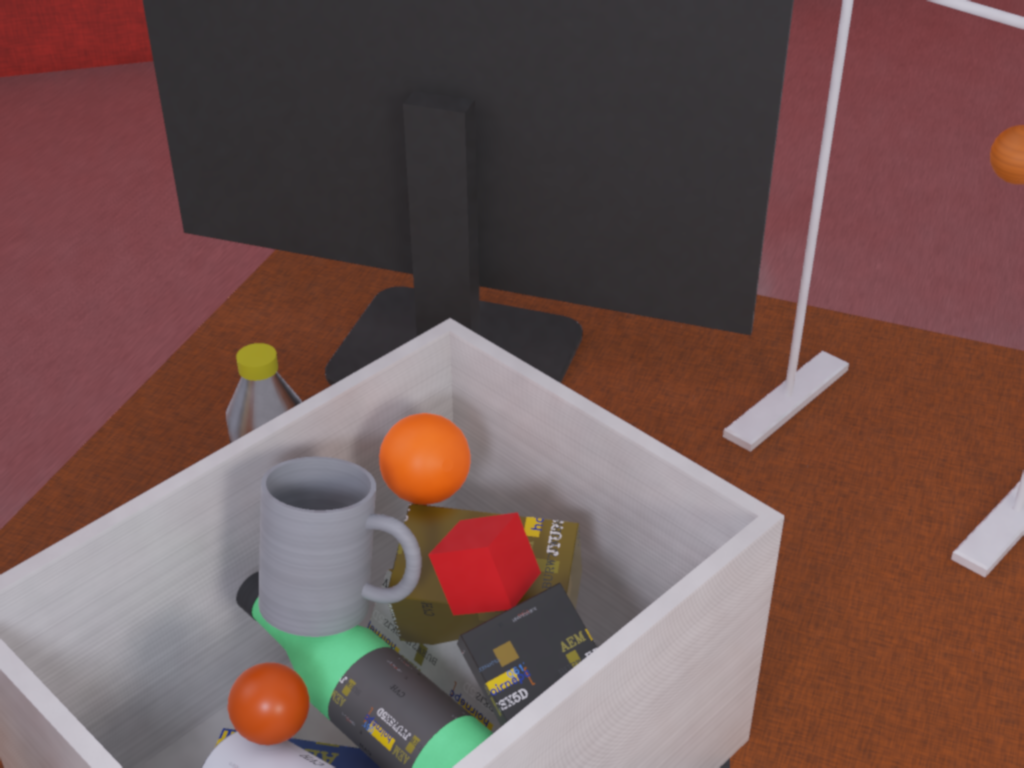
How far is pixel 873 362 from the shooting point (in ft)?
4.381

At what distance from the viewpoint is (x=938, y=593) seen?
109.8 centimetres

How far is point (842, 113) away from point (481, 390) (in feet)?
8.002

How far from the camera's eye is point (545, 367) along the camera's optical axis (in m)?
1.315

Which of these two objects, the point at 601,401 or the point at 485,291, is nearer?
the point at 601,401

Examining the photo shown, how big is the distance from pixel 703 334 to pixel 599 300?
0.169m

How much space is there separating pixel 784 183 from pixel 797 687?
2.092m

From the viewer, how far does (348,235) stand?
1295mm

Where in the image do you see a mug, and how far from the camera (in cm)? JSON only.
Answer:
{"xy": [324, 547], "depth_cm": 84.9}

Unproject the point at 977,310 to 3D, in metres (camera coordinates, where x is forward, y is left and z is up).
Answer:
(2.600, -0.875, 0.138)

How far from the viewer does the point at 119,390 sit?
242.4 cm

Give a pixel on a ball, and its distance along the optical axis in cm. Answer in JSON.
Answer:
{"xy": [268, 703], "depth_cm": 78.3}

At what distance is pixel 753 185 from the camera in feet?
3.708

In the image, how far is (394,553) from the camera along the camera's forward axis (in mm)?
1080

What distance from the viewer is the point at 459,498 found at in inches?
43.50

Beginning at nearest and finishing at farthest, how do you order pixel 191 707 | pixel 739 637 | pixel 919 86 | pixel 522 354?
pixel 739 637, pixel 191 707, pixel 522 354, pixel 919 86

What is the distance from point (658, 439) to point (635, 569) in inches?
11.38

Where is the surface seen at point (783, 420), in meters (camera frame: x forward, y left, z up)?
(1.257, -0.247, -0.033)

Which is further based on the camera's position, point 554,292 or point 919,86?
point 919,86
